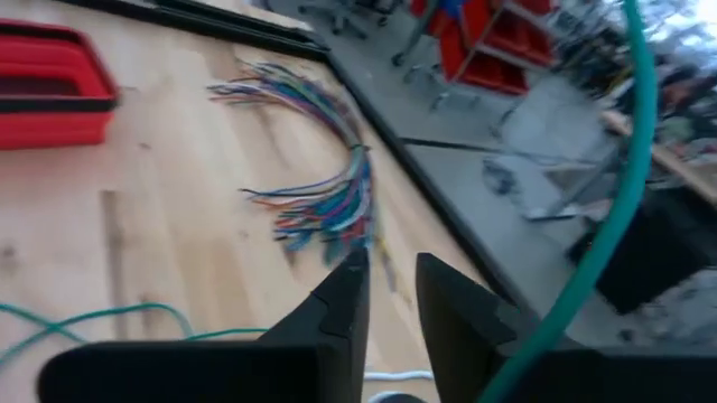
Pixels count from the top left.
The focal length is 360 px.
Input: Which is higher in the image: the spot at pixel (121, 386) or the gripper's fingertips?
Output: the gripper's fingertips
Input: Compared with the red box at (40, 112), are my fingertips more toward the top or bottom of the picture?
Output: bottom
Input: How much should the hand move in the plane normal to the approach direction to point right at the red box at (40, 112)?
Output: 246mm left; 25mm up
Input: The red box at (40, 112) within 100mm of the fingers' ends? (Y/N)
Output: N
